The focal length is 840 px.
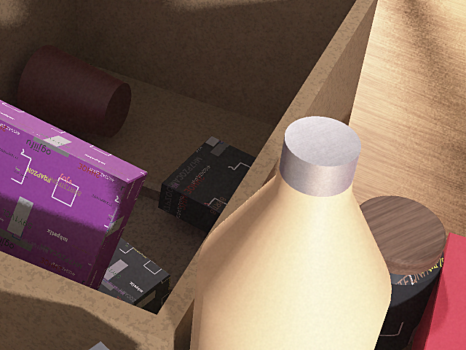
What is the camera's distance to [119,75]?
85.9cm

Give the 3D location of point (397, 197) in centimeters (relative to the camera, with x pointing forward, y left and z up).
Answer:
(60.7, -11.9, -1.6)

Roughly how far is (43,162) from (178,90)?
0.35m

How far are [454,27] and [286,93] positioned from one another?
12.15 inches

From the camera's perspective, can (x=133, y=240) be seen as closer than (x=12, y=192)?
No

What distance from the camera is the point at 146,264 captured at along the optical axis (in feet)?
1.90

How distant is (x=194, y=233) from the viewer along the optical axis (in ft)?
2.30

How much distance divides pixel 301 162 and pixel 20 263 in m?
0.20

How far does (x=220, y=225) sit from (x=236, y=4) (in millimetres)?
411

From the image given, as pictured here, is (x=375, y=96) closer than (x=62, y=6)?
No

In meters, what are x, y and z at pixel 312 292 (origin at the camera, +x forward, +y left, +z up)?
(0.339, -0.032, -0.048)

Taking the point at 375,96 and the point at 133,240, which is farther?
the point at 375,96

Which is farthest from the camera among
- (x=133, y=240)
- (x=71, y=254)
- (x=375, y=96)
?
(x=375, y=96)

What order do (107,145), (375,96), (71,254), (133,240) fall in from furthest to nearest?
(375,96) > (107,145) > (133,240) > (71,254)

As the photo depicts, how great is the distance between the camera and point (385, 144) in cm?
82.1

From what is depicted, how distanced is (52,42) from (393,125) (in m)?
0.35

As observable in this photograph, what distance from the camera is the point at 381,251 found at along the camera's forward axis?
566mm

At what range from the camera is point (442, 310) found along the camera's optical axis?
56.0 cm

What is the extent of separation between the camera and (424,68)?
92.4 centimetres

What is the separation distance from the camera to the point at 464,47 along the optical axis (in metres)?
0.96

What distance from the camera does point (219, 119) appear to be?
820 mm

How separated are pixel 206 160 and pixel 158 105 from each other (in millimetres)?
142

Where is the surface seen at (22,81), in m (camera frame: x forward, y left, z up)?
(0.742, 0.186, 0.083)
